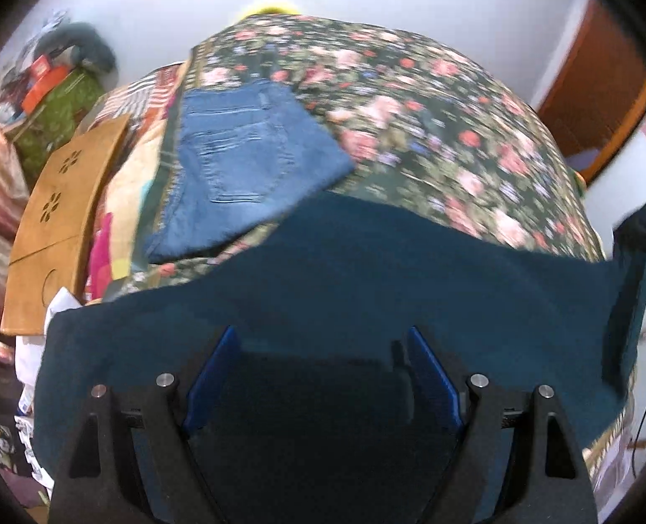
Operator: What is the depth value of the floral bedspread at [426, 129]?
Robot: Approximately 25.9 cm.
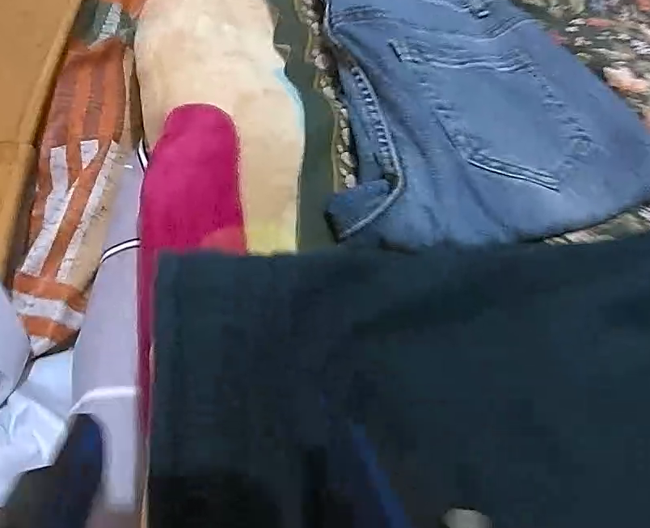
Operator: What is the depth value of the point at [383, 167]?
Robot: Approximately 25.5 cm.
